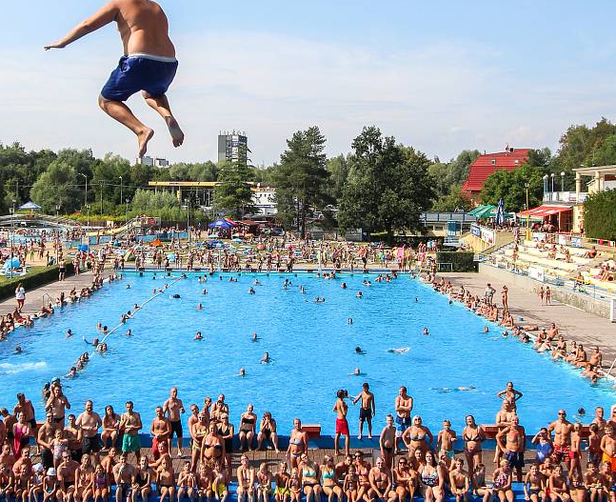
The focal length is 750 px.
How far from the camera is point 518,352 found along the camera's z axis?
25.8 metres

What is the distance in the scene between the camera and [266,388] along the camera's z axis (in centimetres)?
2129

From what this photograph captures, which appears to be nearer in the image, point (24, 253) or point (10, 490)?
point (10, 490)

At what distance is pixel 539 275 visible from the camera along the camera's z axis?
1596 inches

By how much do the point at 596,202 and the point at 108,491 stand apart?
141ft

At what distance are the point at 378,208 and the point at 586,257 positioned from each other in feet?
79.8

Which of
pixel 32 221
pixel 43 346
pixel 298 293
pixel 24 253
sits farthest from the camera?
pixel 32 221

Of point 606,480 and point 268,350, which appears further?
point 268,350

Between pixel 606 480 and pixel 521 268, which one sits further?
pixel 521 268

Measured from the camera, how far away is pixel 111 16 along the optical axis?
5767mm

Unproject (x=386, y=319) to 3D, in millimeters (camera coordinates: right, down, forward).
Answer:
(3423, 3010, 32876)

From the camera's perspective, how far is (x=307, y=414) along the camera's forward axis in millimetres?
18619

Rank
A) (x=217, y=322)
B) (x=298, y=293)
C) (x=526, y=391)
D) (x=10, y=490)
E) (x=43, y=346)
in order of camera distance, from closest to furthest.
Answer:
(x=10, y=490), (x=526, y=391), (x=43, y=346), (x=217, y=322), (x=298, y=293)

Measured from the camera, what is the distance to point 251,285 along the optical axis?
43.8m

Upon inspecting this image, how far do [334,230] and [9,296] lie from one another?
46.5m

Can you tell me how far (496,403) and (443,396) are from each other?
145 centimetres

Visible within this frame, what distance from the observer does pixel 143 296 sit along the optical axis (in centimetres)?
3906

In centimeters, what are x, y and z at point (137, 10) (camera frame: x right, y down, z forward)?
(-133, -188, 576)

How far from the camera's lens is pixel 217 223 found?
67.1m

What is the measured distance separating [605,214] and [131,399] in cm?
3577

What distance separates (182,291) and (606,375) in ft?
82.9

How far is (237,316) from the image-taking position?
33187 millimetres

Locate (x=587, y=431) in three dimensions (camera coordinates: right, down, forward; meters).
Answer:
(4.93, 3.19, 13.30)
